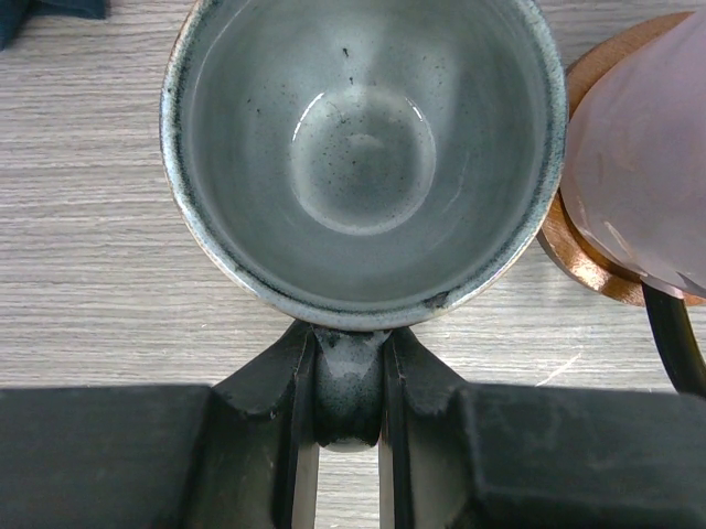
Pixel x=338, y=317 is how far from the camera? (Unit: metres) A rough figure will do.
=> 0.10 m from the camera.
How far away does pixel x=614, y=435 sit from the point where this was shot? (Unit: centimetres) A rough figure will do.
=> 3 cm.
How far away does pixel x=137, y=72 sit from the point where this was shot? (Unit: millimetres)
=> Close to 175 mm.
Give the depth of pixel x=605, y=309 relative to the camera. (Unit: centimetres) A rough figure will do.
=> Pixel x=605, y=309 sits about 18 cm away.
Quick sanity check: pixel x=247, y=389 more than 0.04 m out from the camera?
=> Yes
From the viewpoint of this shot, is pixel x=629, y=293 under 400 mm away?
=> Yes
